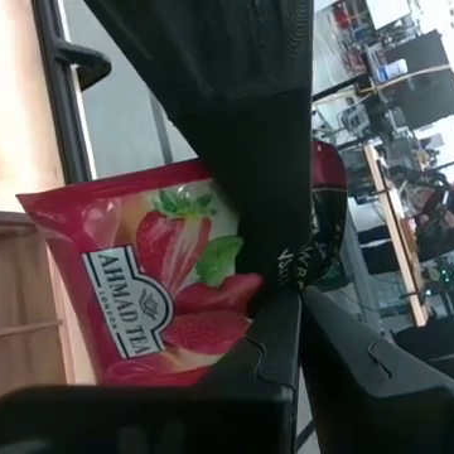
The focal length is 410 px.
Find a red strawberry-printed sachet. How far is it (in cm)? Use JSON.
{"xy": [150, 296], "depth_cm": 10.5}
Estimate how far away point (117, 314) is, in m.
0.106
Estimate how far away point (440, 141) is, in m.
3.202
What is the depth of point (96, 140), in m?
1.656
